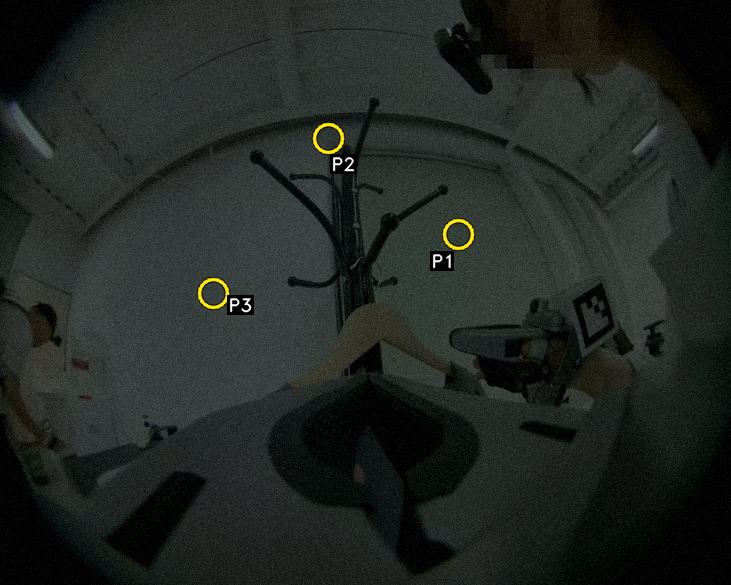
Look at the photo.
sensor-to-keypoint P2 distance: 101 cm
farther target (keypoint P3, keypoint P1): keypoint P1
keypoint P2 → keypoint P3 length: 127 cm
